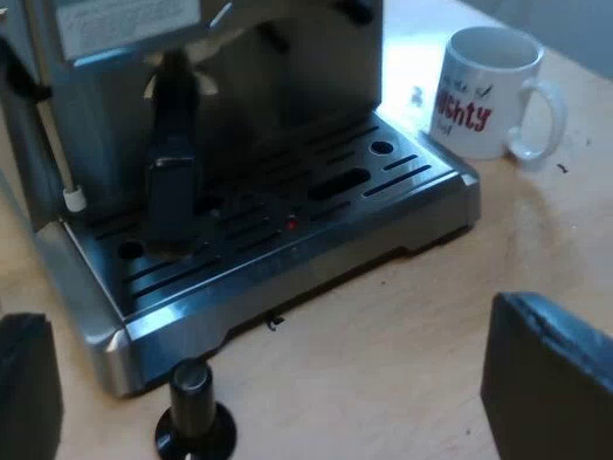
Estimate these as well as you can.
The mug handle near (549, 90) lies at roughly 59.1 cm from the camera.
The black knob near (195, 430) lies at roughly 40.8 cm from the camera.
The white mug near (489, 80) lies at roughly 59.5 cm from the camera.
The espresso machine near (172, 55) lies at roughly 38.7 cm from the camera.
